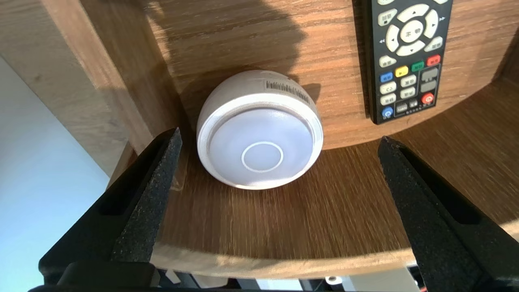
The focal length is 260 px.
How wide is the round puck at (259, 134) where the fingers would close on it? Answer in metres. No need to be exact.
roughly 0.08 metres
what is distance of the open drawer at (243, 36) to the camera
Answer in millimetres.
roughly 174 millimetres
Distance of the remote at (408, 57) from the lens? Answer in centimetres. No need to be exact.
roughly 17 centimetres
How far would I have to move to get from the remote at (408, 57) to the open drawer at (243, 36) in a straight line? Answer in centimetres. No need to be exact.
roughly 11 centimetres
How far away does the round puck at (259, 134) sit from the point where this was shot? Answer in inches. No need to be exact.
roughly 6 inches
